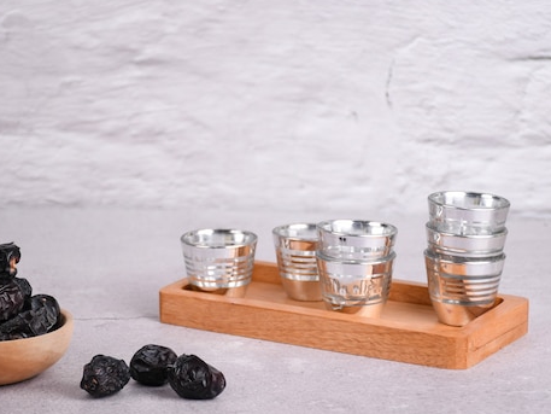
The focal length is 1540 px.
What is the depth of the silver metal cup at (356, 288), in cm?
98.0
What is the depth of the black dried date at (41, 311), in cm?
90.0
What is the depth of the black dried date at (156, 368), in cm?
90.6
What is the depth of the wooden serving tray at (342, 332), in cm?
99.2
